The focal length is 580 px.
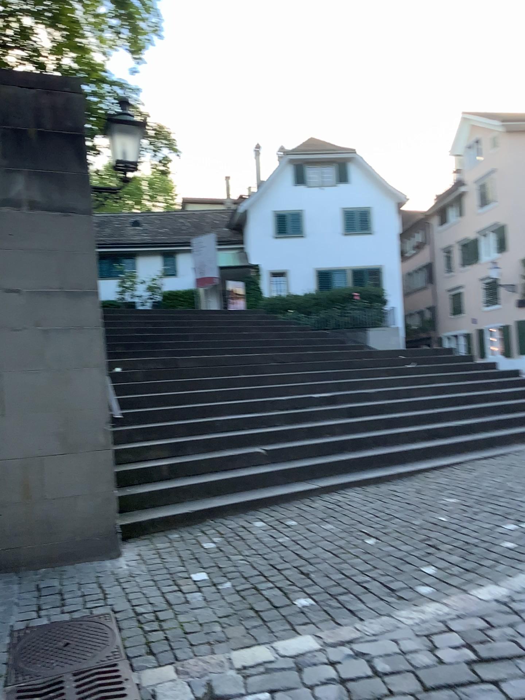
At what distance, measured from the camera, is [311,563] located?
376 centimetres

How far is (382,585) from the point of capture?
11.1 ft

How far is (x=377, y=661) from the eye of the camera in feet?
8.34

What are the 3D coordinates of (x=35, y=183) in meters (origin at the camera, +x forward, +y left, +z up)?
(4.16, 1.62, 1.14)

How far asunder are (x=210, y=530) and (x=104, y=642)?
1.65m

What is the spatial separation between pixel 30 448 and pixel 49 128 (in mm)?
2292

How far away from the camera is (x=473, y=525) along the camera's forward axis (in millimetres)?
4176

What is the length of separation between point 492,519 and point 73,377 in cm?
318

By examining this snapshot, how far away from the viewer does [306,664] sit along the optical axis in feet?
8.44

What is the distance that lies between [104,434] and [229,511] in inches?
51.1

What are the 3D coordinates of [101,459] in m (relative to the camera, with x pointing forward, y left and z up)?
(4.13, 1.14, -0.83)

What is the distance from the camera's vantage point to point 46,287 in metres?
4.12

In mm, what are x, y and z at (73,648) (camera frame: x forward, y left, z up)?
(2777, 896, -1461)

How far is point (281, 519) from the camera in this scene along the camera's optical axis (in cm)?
457

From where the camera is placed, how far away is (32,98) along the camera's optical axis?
4180 millimetres

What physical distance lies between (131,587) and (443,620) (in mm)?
1786

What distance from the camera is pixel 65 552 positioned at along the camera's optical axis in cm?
396
